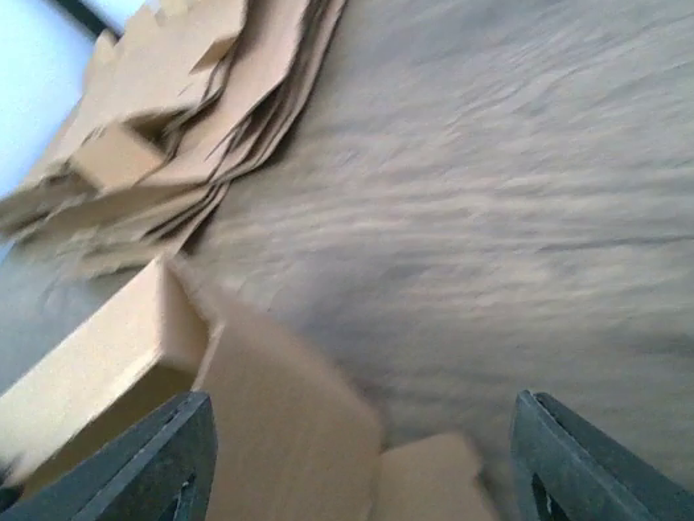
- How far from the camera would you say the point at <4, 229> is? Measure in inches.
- Roughly 23.6 inches.
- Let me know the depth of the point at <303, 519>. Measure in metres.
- It's about 0.158 metres away.
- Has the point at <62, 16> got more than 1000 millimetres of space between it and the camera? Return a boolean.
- False
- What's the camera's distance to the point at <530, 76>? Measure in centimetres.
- 25.0 centimetres.
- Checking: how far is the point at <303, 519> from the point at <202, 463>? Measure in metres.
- About 0.078 metres apart.
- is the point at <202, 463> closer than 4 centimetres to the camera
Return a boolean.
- False
